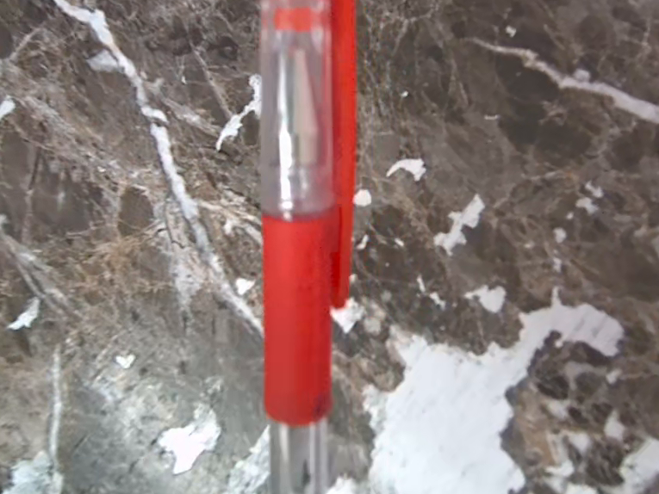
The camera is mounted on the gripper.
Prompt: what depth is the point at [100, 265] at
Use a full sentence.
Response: The camera sees the point at [100, 265] at a depth of 22.0 cm.

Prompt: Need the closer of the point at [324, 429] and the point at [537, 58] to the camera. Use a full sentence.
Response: Of the point at [324, 429] and the point at [537, 58], the one in front from the camera's view is the point at [324, 429].

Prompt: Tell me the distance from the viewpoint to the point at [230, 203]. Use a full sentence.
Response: Relative to the camera, the point at [230, 203] sits at a depth of 21.2 cm.

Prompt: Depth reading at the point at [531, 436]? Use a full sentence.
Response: From the viewpoint of this photo, the point at [531, 436] is 19.3 cm away.

